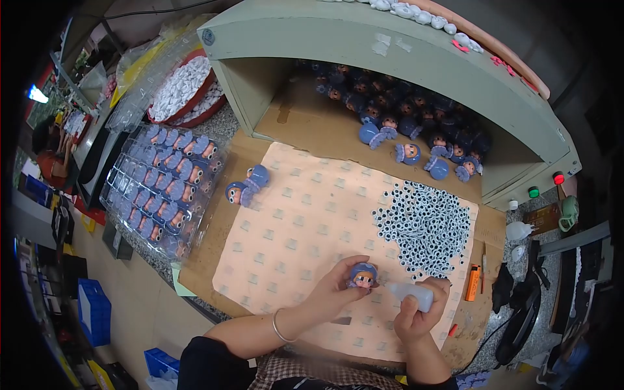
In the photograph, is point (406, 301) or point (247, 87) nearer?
point (406, 301)

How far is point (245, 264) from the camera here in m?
0.330

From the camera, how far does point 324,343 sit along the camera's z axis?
285mm

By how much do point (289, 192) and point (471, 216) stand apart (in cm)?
39.7

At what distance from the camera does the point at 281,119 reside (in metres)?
0.407

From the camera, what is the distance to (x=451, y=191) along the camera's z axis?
1.189 ft

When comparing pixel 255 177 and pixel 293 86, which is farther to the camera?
pixel 293 86

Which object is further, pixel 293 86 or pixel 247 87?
pixel 293 86

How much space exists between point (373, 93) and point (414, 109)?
102 mm

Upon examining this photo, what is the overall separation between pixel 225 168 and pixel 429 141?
0.447m

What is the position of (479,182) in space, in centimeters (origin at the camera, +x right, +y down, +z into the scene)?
(37.6, -4.3, 35.7)

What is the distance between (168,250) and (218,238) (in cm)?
10.9

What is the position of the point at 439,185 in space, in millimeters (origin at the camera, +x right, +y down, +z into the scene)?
(252, -32, 365)

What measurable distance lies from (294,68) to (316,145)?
266 mm

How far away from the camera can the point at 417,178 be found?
37.2 centimetres

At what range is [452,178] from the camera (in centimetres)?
36.4

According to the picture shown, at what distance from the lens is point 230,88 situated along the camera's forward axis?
0.270 meters

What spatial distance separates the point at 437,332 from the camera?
0.942 feet

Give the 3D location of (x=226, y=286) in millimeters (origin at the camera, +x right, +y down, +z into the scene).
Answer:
(-173, 160, 317)

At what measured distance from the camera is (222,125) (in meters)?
0.431

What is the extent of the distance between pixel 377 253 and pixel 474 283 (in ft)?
0.788

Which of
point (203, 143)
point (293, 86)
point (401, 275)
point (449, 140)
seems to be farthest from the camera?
point (293, 86)

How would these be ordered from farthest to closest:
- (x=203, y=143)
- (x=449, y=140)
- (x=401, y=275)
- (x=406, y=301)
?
(x=449, y=140), (x=401, y=275), (x=203, y=143), (x=406, y=301)
